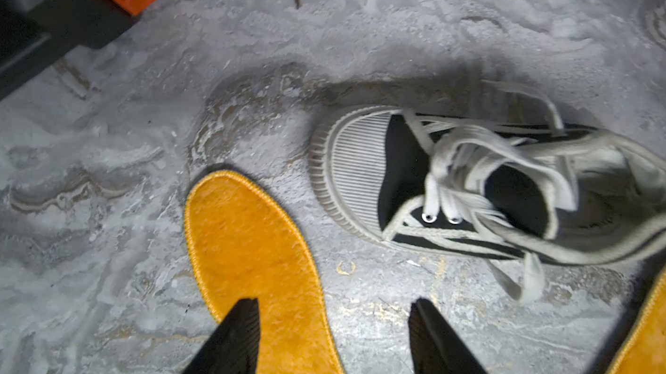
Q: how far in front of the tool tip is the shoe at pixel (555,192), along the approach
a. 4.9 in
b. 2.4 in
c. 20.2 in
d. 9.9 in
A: b
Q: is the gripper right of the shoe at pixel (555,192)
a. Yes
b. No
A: b
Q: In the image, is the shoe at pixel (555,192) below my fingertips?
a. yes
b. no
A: b
